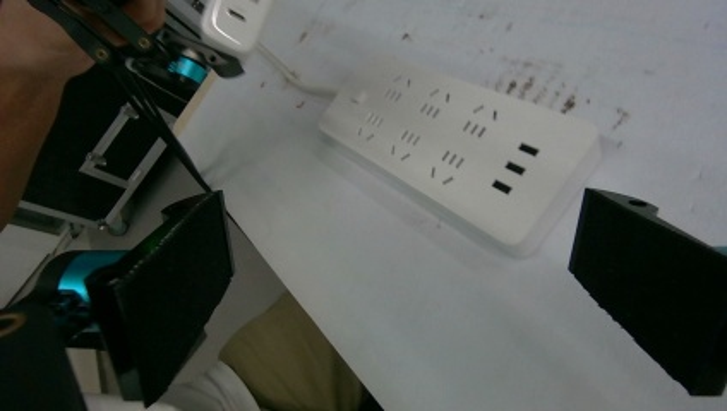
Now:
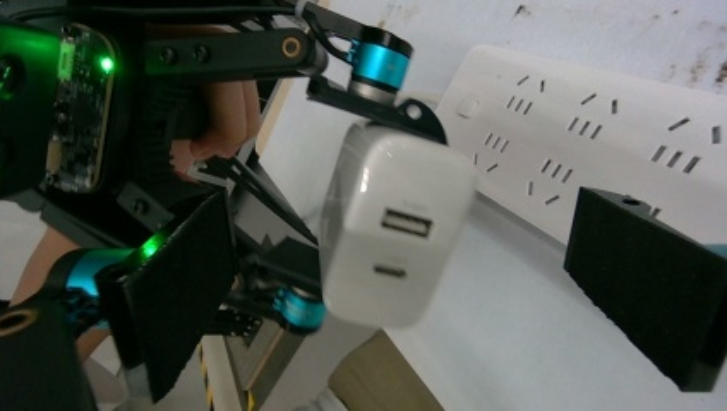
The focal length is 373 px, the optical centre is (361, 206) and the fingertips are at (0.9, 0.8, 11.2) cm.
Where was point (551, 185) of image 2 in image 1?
[405, 147]
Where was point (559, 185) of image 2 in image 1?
[411, 147]
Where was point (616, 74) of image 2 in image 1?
[455, 79]
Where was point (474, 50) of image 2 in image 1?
[369, 58]
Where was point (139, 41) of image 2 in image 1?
out of view
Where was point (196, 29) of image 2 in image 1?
out of view
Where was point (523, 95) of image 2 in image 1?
[396, 88]
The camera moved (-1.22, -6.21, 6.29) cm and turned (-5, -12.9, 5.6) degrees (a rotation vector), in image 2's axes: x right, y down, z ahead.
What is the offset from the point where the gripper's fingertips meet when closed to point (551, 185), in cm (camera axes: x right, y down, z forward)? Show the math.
In image 1: (405, 147)
Lens distortion: small
Without the rotation = (405, 147) rotated by (5, 12.9, -5.6) degrees = (487, 100)
Parallax in y = 100 - 185 = -85 px
Pixels from centre = 100 - 206 = -106 px
Depth = (focal length · move down - pixels from centre · move ahead) / parallax = (373 · (-6.21) - (-106) · 6.29) / (-85) = (-2316.33 - (-666.74)) / (-85) = -1649.59 / (-85) = 19.4 cm
Right of the camera = (x - centre x) · depth / focal length = (551 - 361) · 19.4 / 373 = 9.9 cm
Down from the camera = (y - centre y) · depth / focal length = (185 - 206) · 19.4 / 373 = -1.1 cm
From the fingertips = (right, down, depth) - fingertips = (9.9, -1.1, 19.4) - (0.9, 0.8, 11.2) = (9.0, -1.9, 8.2) cm
Is that point where the fingertips would close? no
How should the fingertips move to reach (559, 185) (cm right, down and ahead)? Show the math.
In image 1: (411, 147)
Lens distortion: small
Without the rotation = (411, 147) rotated by (5, 12.9, -5.6) degrees = (494, 99)
Parallax in y = 99 - 185 = -86 px
Pixels from centre = 99 - 206 = -107 px
Depth = (focal length · move down - pixels from centre · move ahead) / parallax = (373 · (-6.21) - (-107) · 6.29) / (-86) = (-2316.33 - (-673.03)) / (-86) = -1643.3 / (-86) = 19.1 cm
Right of the camera = (x - centre x) · depth / focal length = (559 - 361) · 19.1 / 373 = 10.1 cm
Down from the camera = (y - centre y) · depth / focal length = (185 - 206) · 19.1 / 373 = -1.1 cm
From the fingertips = (right, down, depth) - fingertips = (10.1, -1.1, 19.1) - (0.9, 0.8, 11.2) = (9.2, -1.9, 7.9) cm
Is that point where the fingertips would close? no
